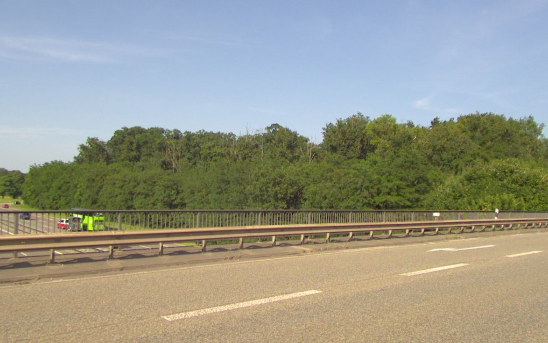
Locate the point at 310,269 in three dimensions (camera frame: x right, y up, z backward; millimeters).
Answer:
(749, -2014, -9923)

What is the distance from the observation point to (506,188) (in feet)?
149

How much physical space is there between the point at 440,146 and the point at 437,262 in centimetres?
6359

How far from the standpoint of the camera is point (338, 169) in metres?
61.4

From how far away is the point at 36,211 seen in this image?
9.62m

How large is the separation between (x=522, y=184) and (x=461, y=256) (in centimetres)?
3659

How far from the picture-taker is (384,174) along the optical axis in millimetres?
60840

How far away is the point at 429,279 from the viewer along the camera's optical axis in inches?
362

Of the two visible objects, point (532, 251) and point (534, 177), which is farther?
point (534, 177)

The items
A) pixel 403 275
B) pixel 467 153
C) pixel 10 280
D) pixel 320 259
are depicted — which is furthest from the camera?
pixel 467 153

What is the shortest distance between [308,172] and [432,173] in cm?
1660

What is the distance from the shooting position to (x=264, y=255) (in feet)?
40.2

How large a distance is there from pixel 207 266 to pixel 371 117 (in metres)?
74.4

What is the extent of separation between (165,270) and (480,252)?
32.3 feet

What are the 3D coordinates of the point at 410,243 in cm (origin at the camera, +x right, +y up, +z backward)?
(483, -250, -1718)

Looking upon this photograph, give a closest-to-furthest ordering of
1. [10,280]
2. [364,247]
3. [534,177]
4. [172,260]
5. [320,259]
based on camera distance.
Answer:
1. [10,280]
2. [172,260]
3. [320,259]
4. [364,247]
5. [534,177]

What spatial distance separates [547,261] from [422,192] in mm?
49204

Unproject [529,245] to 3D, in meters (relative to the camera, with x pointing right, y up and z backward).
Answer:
(9.06, -2.57, -17.64)

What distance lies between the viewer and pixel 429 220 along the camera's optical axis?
2011 cm

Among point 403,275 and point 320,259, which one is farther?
point 320,259

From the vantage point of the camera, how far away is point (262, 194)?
68554 millimetres

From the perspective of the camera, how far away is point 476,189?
46412mm

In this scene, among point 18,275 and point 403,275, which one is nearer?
point 18,275
